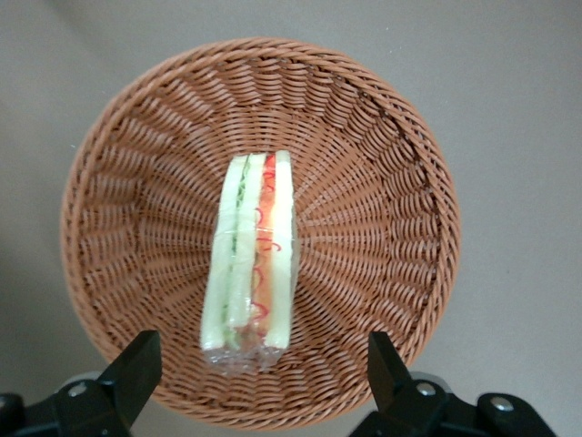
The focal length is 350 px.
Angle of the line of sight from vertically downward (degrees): 6
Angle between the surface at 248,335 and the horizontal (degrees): 12
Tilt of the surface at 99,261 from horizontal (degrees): 56
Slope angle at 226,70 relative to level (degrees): 54
